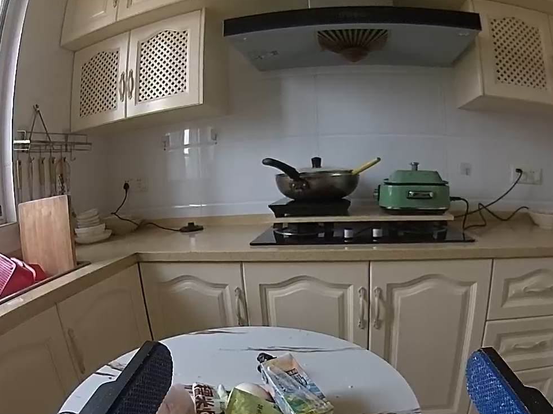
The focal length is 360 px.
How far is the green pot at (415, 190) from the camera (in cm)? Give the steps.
Physical size ≈ 23.0 cm
Opposite edges: (378, 186), (448, 187)
Size in the image = √((448 - 378)² + (187 - 186)²) = 70 px
Distance from the camera = focal length · physical size / size in the image = 360 · 23.0 / 70 = 118.3 cm
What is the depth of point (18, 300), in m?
0.644
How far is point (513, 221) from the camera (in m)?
1.446
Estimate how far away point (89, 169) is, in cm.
145.6
